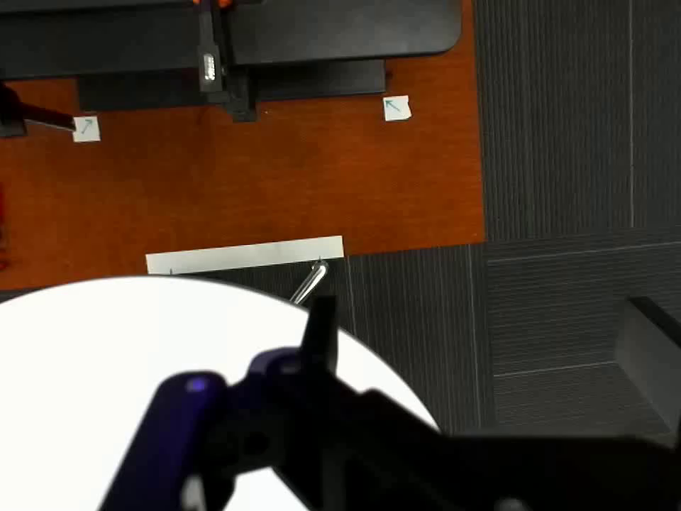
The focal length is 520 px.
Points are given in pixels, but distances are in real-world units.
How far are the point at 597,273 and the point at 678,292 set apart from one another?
0.847 feet

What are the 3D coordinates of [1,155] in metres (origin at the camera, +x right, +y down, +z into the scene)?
(-0.767, -0.227, 1.246)

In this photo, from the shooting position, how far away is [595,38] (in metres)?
1.292

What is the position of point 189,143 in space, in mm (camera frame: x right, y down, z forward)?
(-354, -265, 1262)

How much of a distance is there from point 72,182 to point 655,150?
148.0 centimetres

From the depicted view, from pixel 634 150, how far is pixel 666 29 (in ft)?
1.036

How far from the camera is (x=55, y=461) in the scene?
1.540 ft

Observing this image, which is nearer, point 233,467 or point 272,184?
point 233,467

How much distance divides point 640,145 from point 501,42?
1.557 feet

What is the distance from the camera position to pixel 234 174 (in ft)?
4.197

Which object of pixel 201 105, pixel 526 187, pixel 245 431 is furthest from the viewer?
pixel 526 187

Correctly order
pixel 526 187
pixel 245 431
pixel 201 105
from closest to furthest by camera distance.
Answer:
pixel 245 431
pixel 201 105
pixel 526 187

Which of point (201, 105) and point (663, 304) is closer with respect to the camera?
point (201, 105)

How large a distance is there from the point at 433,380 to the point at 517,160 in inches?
24.92

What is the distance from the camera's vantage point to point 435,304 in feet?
4.536

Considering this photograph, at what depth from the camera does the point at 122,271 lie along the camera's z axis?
1.303 meters

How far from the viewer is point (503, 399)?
56.34 inches

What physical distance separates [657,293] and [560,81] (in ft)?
2.156

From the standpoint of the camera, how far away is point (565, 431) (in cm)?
145.3

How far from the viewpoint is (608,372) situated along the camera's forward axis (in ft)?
4.712

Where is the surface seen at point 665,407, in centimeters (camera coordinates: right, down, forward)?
(8.3, 3.9, 12.7)

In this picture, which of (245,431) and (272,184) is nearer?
(245,431)

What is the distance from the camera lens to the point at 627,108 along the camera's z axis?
1.329 metres
